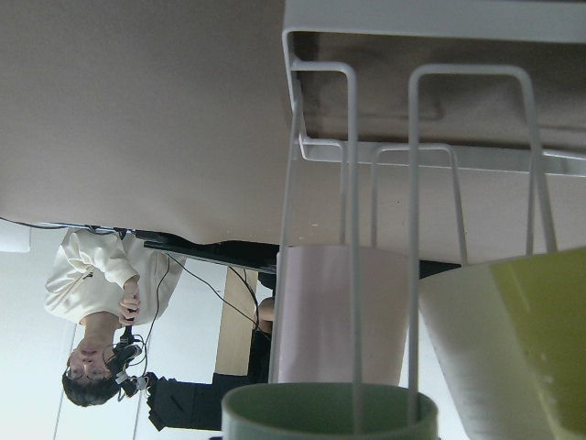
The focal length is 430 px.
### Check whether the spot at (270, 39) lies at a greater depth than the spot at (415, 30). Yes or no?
Yes.

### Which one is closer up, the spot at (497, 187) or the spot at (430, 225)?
The spot at (497, 187).

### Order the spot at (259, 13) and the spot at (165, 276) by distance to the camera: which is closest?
The spot at (259, 13).

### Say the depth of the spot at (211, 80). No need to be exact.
0.21 meters.

